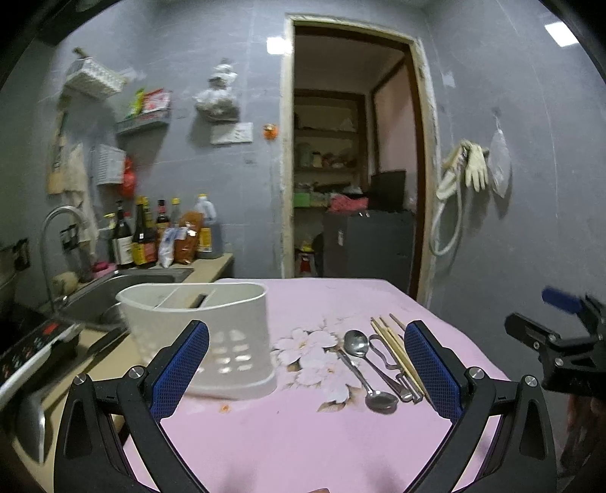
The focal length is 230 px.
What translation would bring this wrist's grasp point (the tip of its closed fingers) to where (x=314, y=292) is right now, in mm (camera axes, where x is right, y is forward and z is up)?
(25, 410, -50)

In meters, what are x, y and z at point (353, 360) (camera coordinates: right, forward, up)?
(0.070, 0.308, -0.150)

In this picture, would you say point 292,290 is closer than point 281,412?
No

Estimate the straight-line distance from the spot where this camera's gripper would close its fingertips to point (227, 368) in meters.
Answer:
0.149

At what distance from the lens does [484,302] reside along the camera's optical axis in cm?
78.0

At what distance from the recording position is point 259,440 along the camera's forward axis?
0.563ft

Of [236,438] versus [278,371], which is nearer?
[236,438]

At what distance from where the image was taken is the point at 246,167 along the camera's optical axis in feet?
2.873

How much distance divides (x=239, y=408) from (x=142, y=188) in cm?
102.1

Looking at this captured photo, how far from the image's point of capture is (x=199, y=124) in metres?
0.804

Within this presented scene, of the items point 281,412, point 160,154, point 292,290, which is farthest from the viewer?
point 160,154

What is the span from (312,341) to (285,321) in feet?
0.260

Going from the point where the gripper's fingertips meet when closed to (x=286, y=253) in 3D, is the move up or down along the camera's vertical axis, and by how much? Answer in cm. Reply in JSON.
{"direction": "up", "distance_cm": 4.6}

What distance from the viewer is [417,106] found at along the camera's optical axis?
94.7 centimetres

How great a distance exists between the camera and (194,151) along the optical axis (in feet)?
2.721

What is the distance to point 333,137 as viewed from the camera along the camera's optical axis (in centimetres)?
211.3

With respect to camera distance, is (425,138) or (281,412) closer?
(281,412)

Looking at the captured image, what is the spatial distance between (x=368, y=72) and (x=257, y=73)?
163.2 cm

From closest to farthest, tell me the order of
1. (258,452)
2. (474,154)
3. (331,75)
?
(258,452), (474,154), (331,75)

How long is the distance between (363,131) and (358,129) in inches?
2.51

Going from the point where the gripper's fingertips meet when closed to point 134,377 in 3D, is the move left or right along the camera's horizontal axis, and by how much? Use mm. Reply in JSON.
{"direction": "left", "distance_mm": 60}

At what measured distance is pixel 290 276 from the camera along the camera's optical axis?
1021 millimetres

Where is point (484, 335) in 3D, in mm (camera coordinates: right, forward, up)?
(797, 751, -352)

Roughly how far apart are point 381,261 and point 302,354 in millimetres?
1216

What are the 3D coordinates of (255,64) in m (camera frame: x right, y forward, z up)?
(-0.219, 0.760, 0.854)

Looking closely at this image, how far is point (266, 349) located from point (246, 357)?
0.084 feet

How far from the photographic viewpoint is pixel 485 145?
69.1 cm
